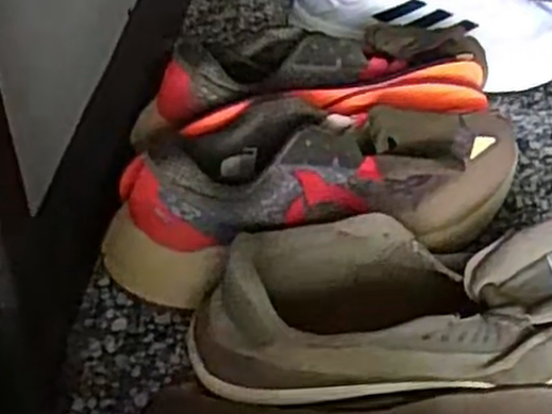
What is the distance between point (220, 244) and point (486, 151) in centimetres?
20.6

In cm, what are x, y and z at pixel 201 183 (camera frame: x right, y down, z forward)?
(-4.4, -1.5, 53.5)

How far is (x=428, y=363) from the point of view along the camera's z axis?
0.494 meters

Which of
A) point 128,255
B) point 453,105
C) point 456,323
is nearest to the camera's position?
point 456,323

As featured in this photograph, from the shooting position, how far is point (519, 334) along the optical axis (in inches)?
20.03

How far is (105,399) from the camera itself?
1.786 ft

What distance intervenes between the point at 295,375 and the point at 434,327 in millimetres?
88

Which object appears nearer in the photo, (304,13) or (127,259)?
(127,259)

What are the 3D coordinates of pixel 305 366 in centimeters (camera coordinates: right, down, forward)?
(1.9, 9.1, 49.6)

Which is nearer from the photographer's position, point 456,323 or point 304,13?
point 456,323

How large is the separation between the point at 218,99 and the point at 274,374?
21.0 cm

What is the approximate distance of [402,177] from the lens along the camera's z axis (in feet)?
1.938

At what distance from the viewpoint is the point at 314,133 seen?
1.856ft

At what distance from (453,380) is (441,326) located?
5.6 cm

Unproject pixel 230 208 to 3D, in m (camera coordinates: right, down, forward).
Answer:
(-0.027, 0.000, 0.544)

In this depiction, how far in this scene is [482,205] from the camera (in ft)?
1.990

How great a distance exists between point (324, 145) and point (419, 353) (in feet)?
0.528

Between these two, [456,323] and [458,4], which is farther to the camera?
[458,4]

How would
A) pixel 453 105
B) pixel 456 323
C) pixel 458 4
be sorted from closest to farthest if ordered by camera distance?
pixel 456 323 → pixel 453 105 → pixel 458 4

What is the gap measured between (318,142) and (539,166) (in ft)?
0.819

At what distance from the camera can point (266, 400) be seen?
0.519 m

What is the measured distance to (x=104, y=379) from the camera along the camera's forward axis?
0.555m

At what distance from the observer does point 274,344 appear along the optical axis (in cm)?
48.3
